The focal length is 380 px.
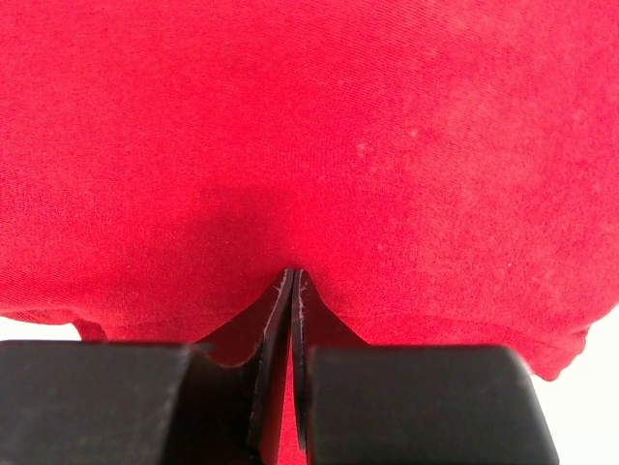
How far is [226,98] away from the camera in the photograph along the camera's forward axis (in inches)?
4.52

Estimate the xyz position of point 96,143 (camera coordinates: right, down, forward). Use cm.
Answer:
(-6.7, -2.9, 11.7)

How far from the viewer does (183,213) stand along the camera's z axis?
0.13 m

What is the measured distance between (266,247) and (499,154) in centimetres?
8.5

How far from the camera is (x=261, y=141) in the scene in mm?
120

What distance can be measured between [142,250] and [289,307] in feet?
0.18

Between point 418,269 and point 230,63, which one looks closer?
point 230,63

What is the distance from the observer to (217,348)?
7.5 centimetres

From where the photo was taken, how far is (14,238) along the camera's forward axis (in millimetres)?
123

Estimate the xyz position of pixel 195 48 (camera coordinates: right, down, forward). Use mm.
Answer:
(-33, -55, 109)

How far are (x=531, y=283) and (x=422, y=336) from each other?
0.05m

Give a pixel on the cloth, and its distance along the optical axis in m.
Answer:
(309,117), 0.118 m

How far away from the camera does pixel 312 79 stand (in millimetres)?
114

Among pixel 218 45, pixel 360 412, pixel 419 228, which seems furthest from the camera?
pixel 419 228

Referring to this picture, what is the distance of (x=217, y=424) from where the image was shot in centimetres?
4.1

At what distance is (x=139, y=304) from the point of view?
13.6 cm

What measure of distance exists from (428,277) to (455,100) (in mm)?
61

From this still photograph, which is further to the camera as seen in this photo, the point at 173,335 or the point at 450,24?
the point at 173,335
